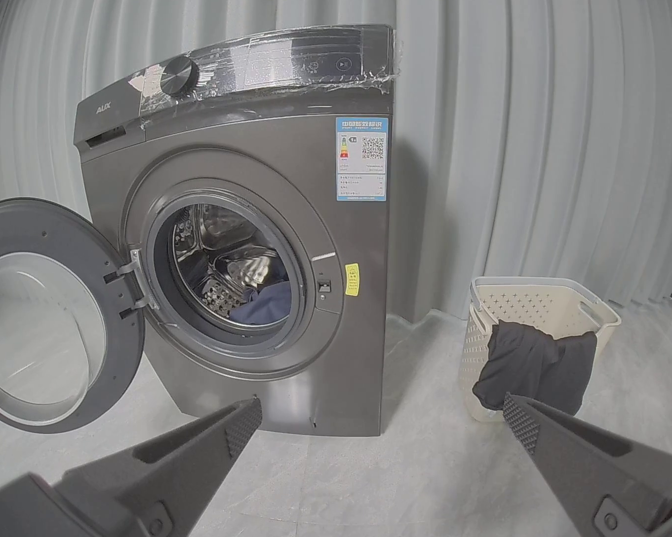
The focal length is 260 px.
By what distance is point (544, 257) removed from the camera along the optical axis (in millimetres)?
863

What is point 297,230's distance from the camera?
38.2cm

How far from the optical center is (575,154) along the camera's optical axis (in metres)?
0.657

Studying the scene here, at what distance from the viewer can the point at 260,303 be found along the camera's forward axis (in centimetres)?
61.4

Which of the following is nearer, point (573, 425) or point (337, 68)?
point (573, 425)

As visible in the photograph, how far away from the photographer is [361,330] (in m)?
0.431

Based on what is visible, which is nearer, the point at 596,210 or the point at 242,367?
the point at 242,367

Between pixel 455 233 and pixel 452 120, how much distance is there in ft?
1.381

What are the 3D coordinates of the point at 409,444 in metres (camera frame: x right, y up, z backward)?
(0.176, -0.460, -0.563)

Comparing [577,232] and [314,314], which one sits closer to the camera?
[314,314]

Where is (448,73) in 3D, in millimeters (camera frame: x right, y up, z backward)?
(341, 645, -658)

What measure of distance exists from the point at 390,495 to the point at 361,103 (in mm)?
746

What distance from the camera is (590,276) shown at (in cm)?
90.7

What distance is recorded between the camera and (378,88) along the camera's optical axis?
27.2cm

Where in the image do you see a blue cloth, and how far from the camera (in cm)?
[265,303], 61.6 cm

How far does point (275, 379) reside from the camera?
515mm

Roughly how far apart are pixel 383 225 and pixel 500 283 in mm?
506

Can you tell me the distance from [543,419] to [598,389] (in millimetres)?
1028
